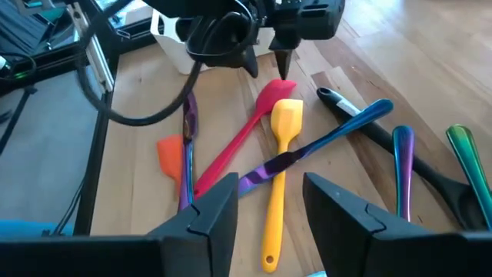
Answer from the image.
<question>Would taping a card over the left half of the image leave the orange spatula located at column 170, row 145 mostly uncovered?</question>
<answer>No.</answer>
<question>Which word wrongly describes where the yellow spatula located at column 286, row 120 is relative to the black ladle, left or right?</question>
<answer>Right.</answer>
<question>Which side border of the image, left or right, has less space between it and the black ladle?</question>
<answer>Right.</answer>
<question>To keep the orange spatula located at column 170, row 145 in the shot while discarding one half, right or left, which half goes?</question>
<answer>Right.</answer>
